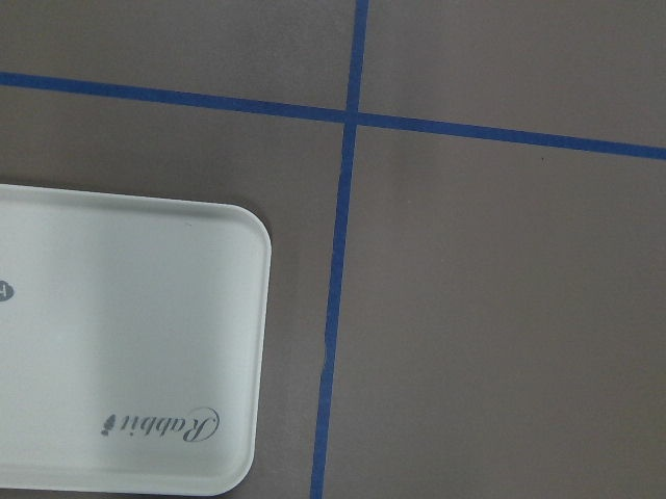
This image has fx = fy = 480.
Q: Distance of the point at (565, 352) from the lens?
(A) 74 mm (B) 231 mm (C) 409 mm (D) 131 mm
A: C
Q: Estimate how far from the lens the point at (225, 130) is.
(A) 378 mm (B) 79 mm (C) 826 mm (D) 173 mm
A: A
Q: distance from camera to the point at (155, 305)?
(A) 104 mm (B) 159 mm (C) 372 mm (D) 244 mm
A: C
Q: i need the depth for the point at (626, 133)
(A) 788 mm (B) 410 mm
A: B
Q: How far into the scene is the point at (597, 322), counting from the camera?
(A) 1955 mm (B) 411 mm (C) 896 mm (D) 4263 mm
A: B
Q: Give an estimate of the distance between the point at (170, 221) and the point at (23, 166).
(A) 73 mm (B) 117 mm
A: B
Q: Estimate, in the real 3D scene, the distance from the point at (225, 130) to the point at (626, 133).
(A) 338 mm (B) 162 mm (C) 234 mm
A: A
